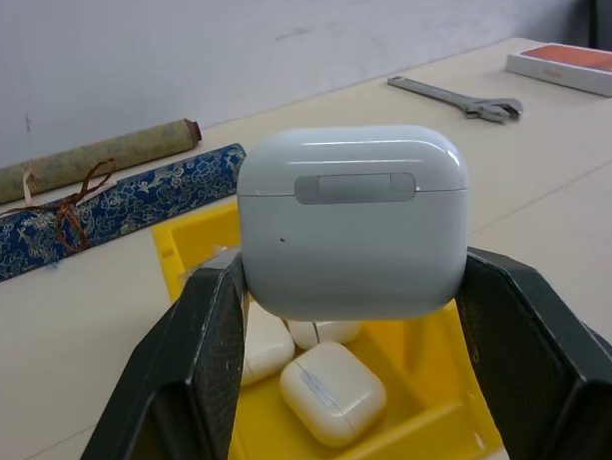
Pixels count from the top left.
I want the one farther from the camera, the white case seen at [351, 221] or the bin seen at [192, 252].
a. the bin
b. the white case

a

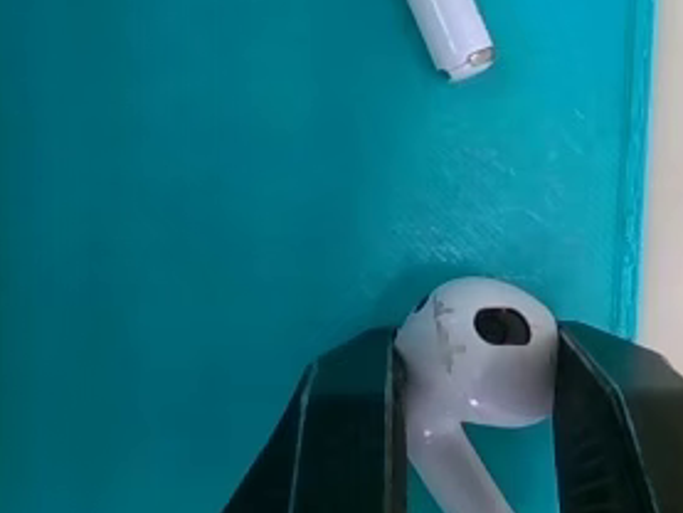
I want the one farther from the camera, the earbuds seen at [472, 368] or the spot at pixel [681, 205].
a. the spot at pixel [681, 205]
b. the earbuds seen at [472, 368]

a

